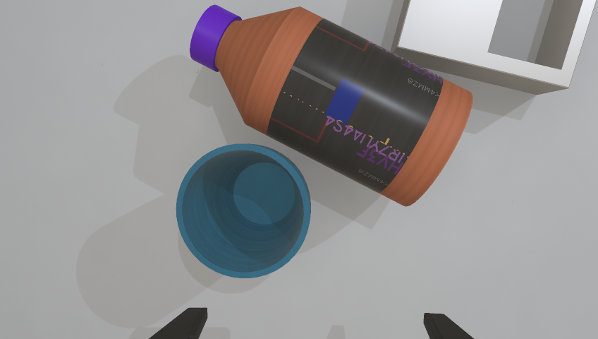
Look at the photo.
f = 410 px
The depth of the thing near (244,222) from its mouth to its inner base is 2 in.
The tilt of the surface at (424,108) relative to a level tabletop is 19°.
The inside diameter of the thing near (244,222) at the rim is 2 in.
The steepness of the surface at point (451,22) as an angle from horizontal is 0°.
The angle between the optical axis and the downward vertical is 6°.
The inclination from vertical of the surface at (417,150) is 77°.
